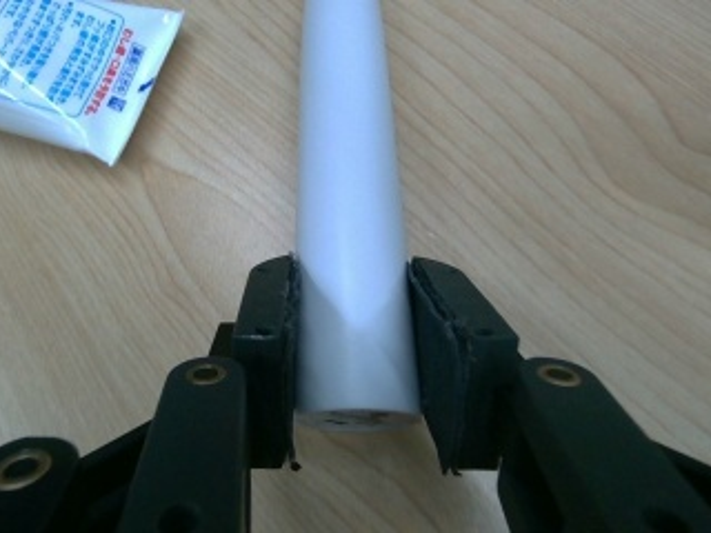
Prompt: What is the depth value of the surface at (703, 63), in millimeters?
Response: 157 mm

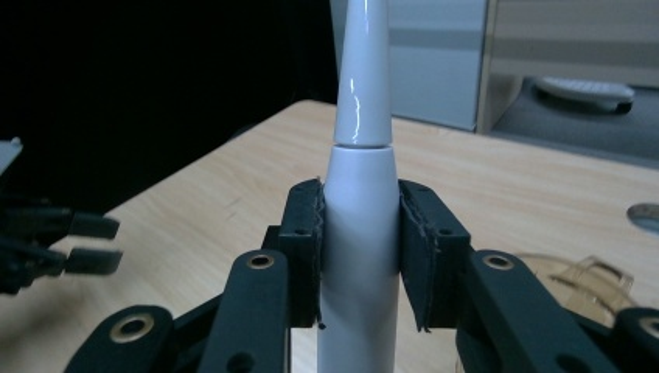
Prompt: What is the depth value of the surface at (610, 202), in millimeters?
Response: 335 mm

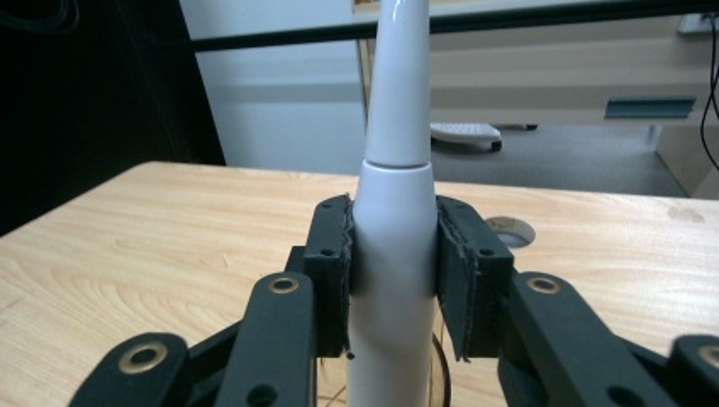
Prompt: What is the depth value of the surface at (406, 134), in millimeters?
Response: 86 mm

